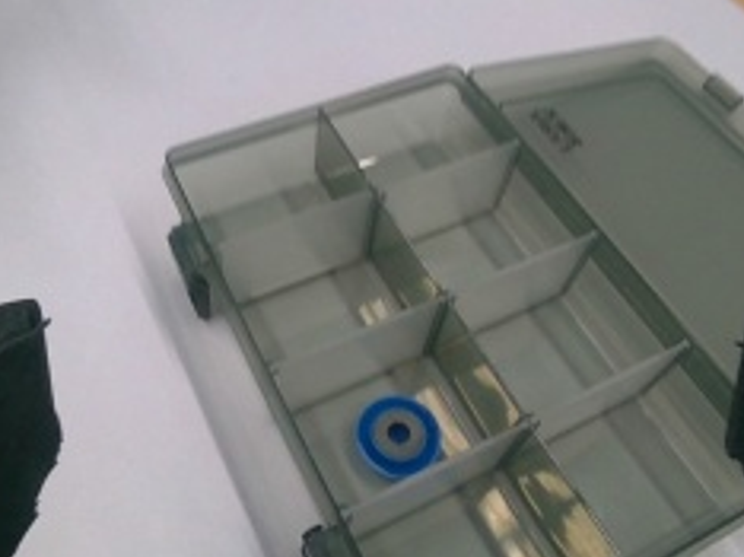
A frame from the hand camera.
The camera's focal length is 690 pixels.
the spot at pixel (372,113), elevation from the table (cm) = 3.4
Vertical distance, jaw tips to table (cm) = 13.8
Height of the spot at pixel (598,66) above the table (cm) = 1.8
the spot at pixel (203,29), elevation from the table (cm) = 0.0
